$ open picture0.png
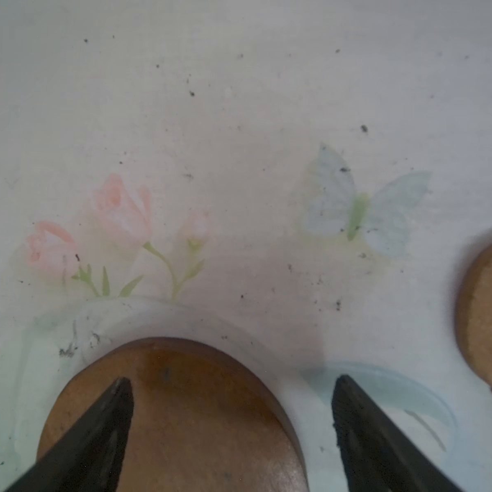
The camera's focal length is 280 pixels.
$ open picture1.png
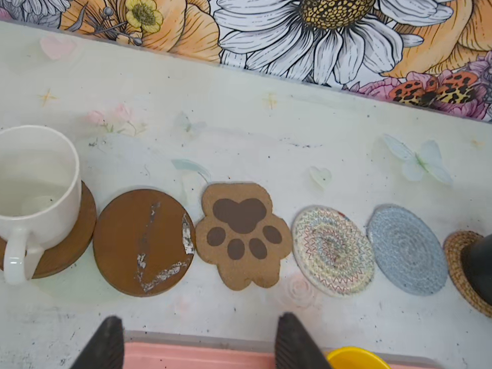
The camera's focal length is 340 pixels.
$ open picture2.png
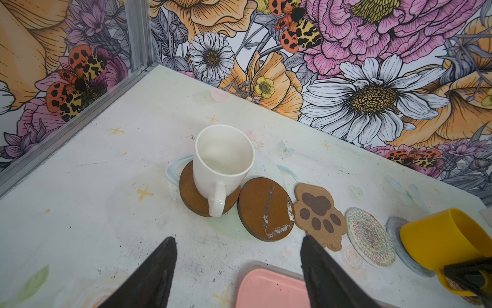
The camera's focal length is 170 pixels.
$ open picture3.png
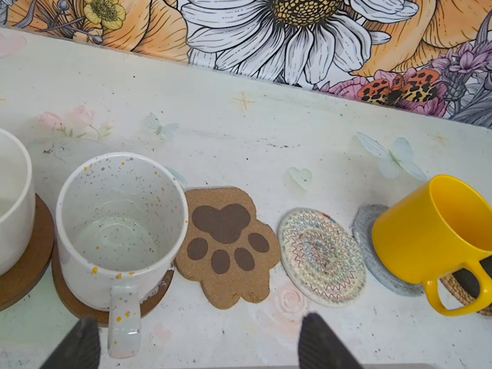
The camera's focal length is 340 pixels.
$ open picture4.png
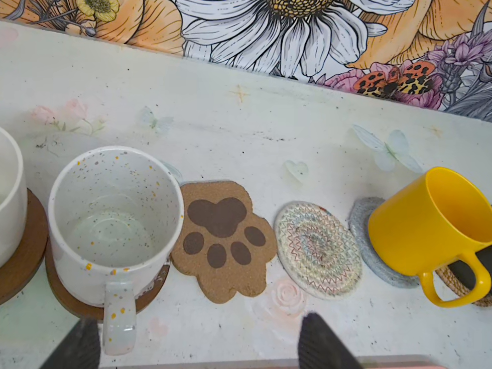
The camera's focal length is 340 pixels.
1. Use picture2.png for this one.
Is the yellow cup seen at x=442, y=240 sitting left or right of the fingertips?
right
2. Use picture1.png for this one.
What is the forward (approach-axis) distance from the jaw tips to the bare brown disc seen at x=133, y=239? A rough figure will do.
~22 centimetres
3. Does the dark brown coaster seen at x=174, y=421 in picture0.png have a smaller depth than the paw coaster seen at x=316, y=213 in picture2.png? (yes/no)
yes
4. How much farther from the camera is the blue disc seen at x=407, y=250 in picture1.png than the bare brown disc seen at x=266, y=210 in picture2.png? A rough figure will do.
12 centimetres
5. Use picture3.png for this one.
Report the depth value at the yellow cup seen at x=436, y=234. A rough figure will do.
~33 centimetres
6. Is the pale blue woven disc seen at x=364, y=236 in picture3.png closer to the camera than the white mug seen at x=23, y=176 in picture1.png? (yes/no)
no
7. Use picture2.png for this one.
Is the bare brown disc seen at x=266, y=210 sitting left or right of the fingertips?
right
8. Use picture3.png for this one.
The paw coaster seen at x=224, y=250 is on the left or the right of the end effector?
right
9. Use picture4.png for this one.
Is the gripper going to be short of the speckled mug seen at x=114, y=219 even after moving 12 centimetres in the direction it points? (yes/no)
yes
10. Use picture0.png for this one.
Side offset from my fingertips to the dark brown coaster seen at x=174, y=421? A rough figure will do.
left: 2 centimetres
